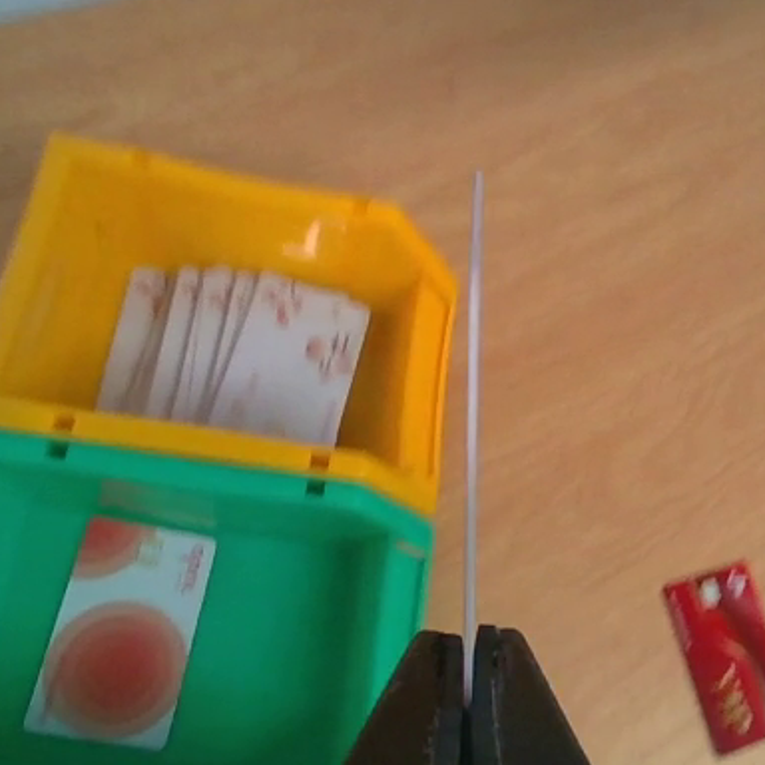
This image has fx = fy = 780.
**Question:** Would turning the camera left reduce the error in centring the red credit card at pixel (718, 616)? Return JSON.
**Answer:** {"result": "no"}

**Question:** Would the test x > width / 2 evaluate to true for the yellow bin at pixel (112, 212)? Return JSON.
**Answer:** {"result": "no"}

